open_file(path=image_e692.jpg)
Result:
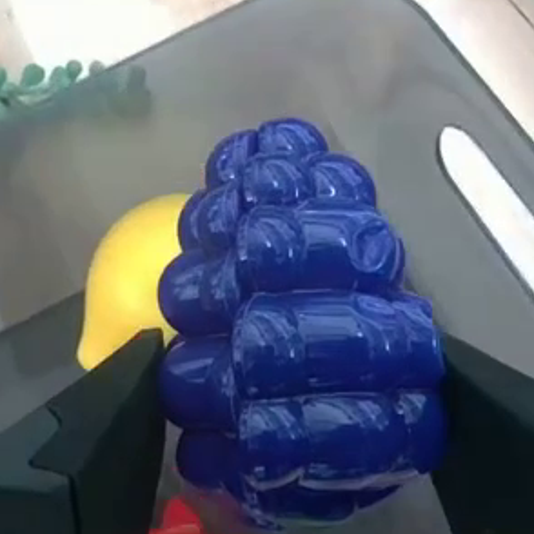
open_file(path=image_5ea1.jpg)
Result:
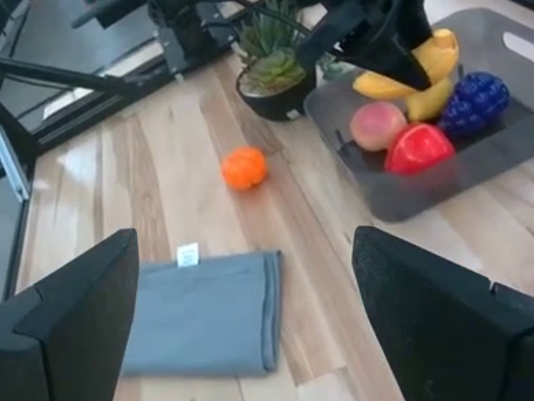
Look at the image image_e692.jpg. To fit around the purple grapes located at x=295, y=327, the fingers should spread 3.9 cm.
